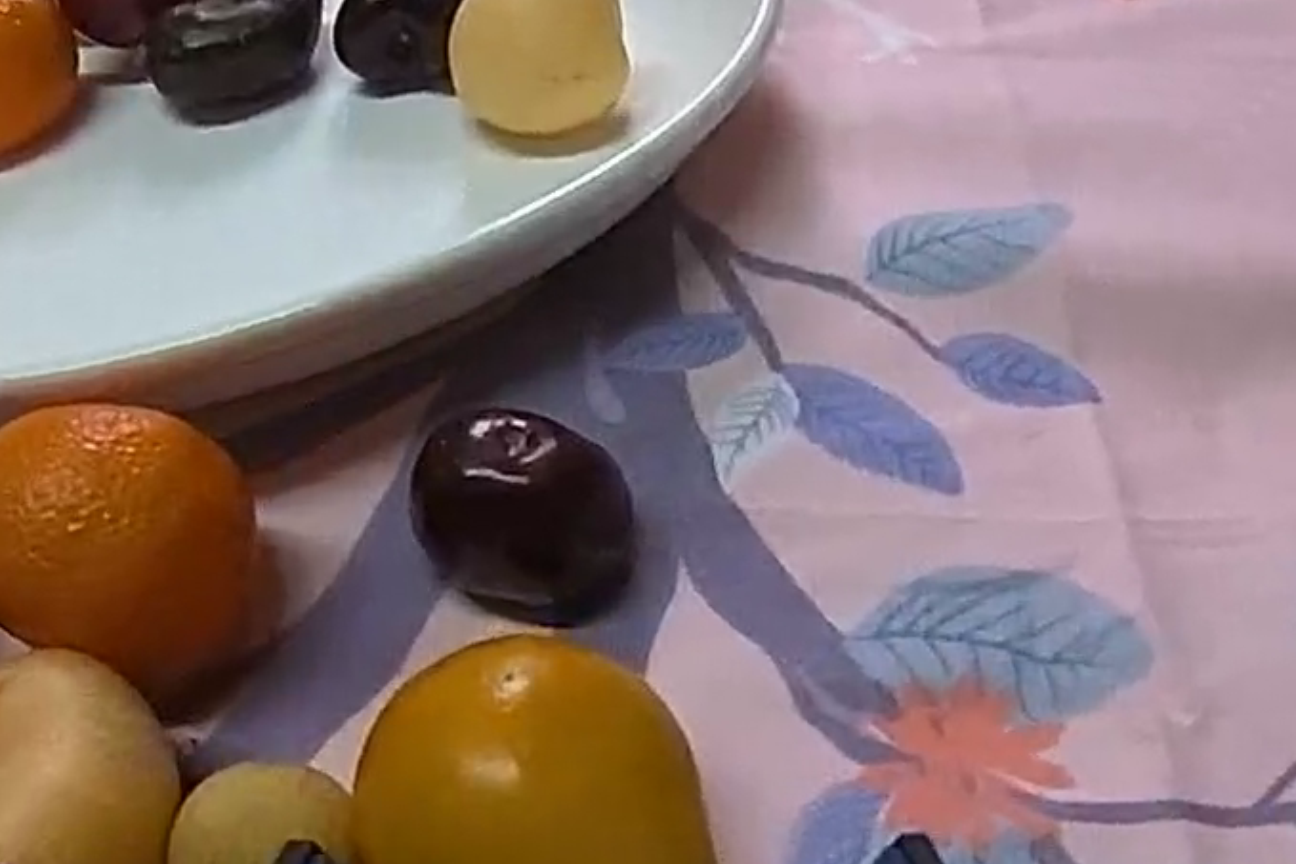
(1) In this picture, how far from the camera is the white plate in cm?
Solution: Roughly 22.1 centimetres.
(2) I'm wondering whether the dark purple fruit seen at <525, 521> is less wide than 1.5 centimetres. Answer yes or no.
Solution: No.
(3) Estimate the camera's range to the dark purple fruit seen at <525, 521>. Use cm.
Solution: The dark purple fruit seen at <525, 521> sits about 15.8 centimetres away.
